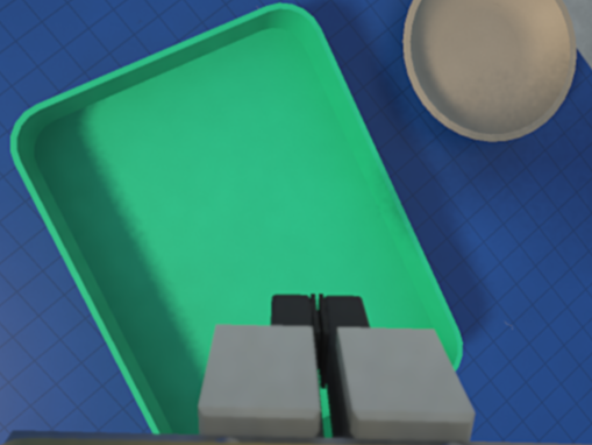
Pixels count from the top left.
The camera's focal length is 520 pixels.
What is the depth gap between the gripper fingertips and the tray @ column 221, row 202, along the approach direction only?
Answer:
Approx. 8.4 centimetres
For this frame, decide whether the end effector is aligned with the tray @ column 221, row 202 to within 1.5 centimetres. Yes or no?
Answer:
No
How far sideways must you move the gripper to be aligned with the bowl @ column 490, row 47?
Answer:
8.2 centimetres right
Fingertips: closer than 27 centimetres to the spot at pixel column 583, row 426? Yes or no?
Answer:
Yes
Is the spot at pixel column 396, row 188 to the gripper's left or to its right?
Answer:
Right
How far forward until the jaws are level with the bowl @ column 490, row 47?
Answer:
Approx. 12.5 centimetres
